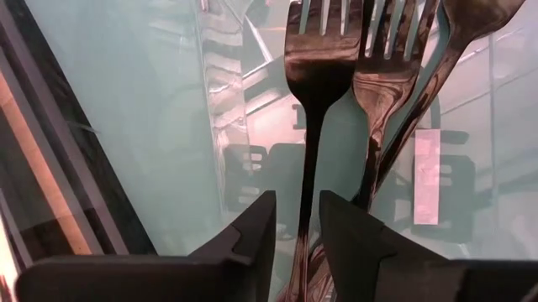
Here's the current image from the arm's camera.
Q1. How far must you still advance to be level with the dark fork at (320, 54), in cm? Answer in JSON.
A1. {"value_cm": 0.7}

